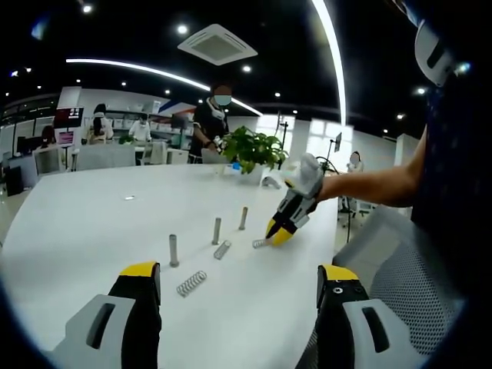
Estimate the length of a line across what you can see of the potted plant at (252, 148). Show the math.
Actual size ≈ 30.2 cm
Opposite edges: (235, 130), (271, 168)
Apparent size = √((271 - 235)² + (168 - 130)²) = 52 px
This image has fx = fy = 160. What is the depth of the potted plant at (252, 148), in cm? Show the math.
Depth = focal length · actual size / apparent size = 160 · 30.2 / 52 = 92.9 cm
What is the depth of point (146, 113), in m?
3.997
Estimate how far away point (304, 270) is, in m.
0.272
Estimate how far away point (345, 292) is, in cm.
6.3
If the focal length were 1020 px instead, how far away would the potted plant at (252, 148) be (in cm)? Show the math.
Depth = focal length · actual size / apparent size = 1020 · 30.2 / 52 = 592.4 cm
